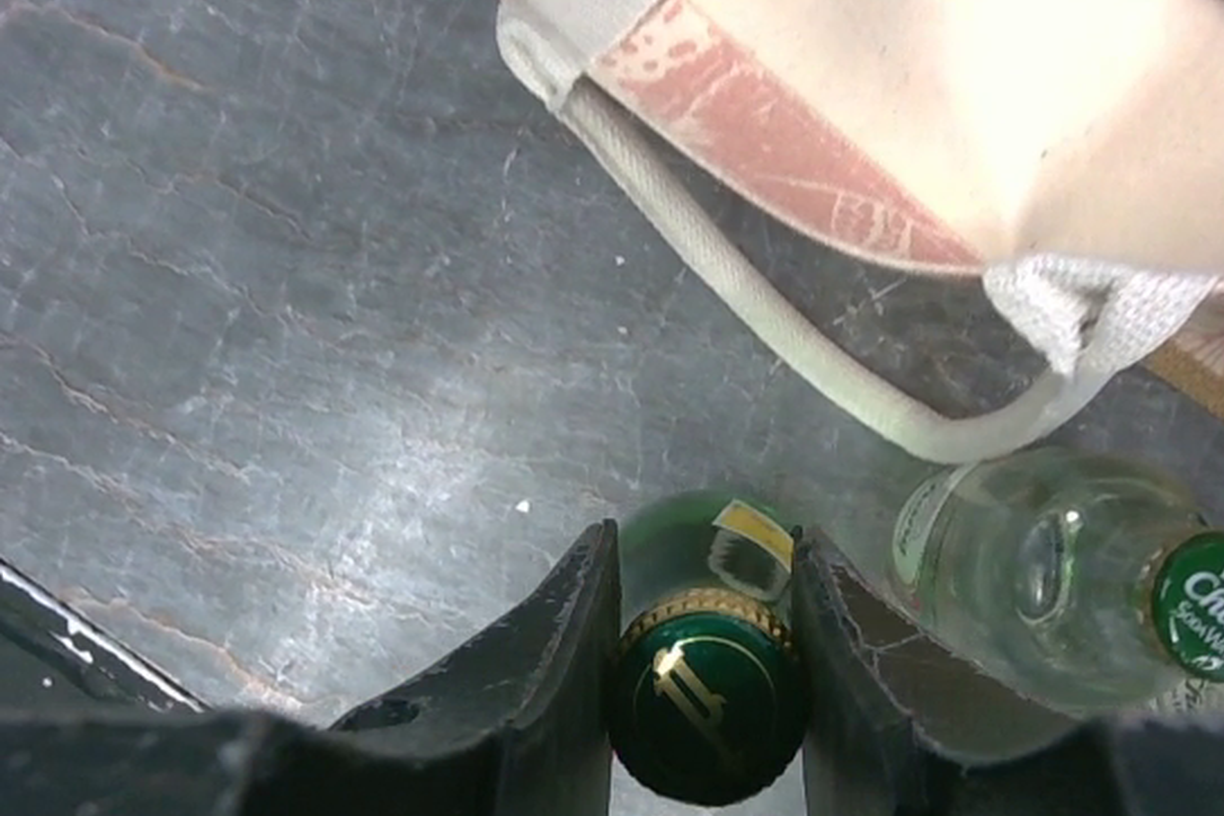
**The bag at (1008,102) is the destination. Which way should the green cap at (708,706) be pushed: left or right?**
right

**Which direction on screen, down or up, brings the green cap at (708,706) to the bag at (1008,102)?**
up

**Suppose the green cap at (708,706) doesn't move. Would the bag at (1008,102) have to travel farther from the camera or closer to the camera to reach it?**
closer

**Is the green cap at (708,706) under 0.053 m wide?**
yes

